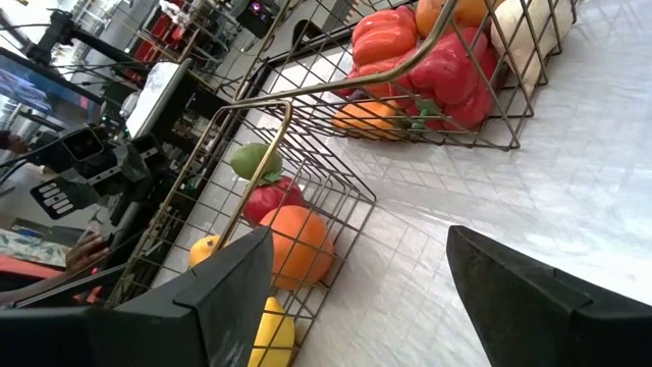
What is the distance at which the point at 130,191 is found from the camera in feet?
2.142

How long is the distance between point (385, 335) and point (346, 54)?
40.6cm

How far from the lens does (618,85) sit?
0.200m

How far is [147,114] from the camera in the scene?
44.07 inches

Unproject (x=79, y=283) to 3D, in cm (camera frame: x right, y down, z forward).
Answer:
(-48.0, 18.8, 63.5)

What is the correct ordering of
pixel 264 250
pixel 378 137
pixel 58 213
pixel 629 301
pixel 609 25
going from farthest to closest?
pixel 58 213 > pixel 378 137 > pixel 609 25 > pixel 264 250 > pixel 629 301

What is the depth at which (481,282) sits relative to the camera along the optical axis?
8.6cm

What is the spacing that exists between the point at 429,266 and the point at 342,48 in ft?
1.176

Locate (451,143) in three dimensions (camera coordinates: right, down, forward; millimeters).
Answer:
(100, -35, 275)

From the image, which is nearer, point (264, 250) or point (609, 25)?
point (264, 250)

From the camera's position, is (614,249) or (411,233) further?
(411,233)

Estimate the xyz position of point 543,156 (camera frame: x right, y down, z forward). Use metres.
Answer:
(0.137, -0.019, 0.213)

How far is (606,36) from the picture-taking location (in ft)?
0.718

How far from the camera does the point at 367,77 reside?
170 millimetres

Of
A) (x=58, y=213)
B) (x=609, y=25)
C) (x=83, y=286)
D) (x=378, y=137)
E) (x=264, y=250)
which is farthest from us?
(x=83, y=286)

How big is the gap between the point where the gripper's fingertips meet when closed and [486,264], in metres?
0.038

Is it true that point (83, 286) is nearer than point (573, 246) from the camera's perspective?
No

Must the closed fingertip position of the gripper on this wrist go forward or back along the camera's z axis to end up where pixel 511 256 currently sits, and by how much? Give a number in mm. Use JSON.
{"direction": "back", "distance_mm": 27}

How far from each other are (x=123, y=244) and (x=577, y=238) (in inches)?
44.10

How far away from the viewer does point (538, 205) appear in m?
0.202

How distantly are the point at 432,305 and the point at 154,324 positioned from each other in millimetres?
208

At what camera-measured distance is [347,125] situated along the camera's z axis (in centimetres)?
35.5

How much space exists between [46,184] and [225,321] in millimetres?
569

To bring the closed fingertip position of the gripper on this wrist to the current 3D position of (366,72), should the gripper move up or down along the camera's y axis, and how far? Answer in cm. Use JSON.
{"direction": "up", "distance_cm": 9.7}

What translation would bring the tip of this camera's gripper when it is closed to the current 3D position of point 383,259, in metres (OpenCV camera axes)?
(0.033, 0.042, 0.164)

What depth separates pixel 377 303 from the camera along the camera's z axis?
0.844 feet
